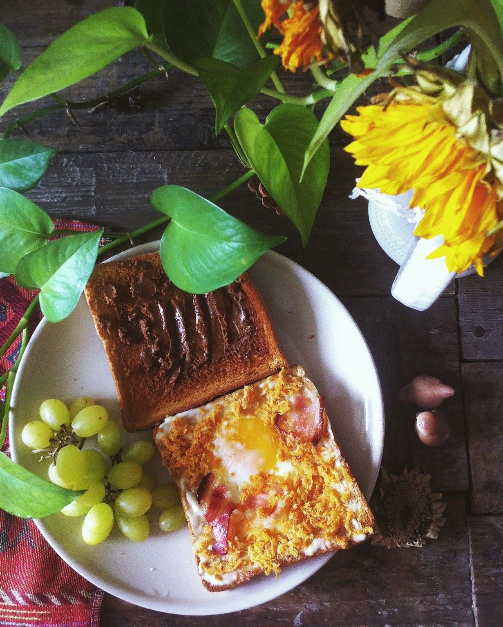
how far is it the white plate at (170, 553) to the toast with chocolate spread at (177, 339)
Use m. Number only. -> 0.143
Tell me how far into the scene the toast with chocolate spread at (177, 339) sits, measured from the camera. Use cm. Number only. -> 55.1
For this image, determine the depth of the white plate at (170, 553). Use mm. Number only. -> 560
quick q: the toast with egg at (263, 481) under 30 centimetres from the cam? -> Nope.
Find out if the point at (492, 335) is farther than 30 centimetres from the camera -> Yep.
